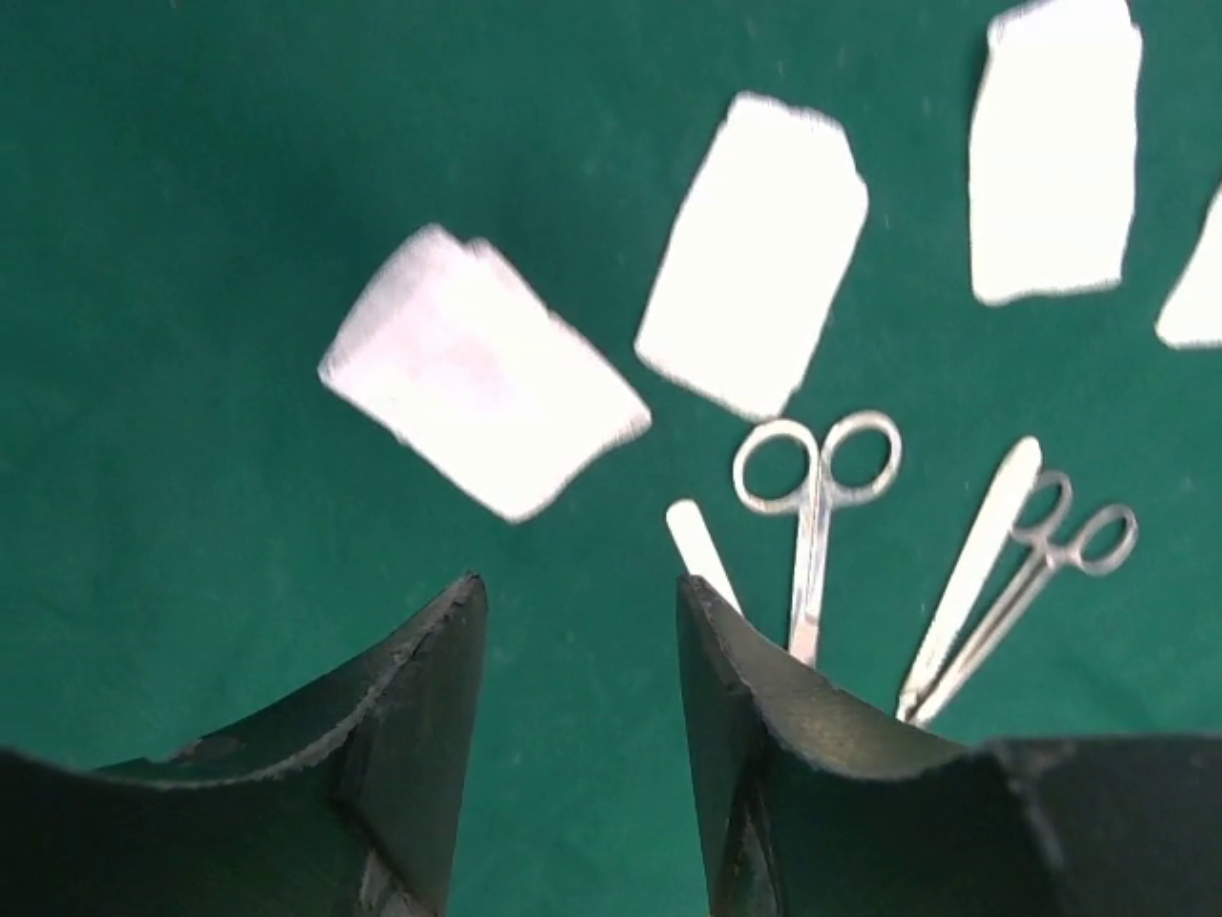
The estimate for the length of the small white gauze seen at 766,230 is 7.5 cm.
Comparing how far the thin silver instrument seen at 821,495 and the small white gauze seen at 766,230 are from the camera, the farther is the thin silver instrument.
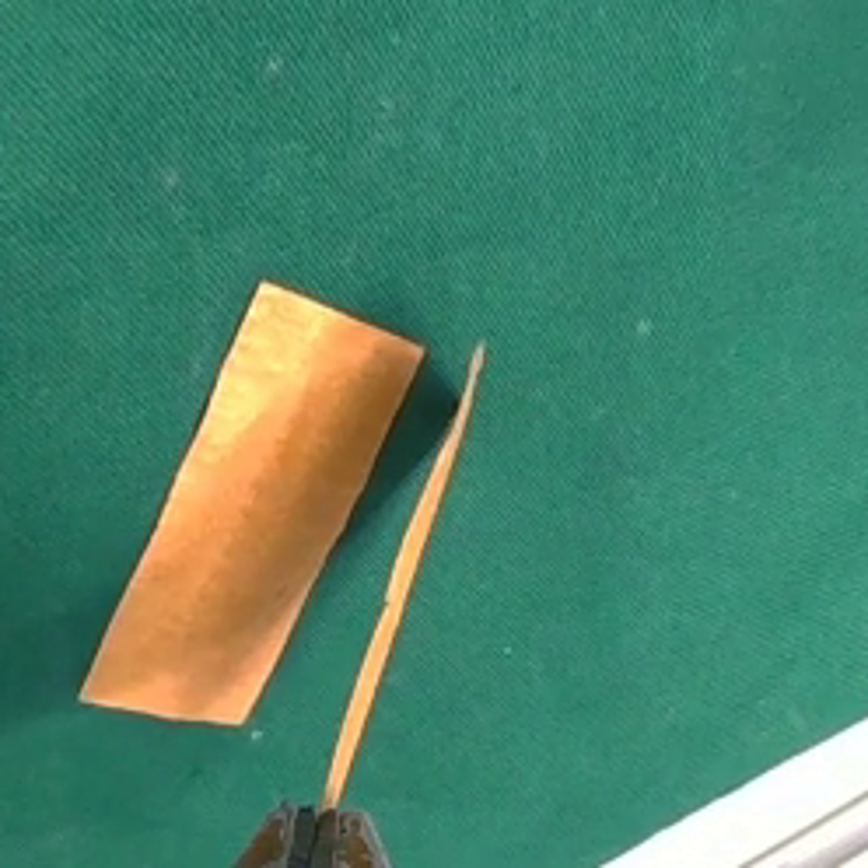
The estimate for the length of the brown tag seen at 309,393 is 5.6 cm.
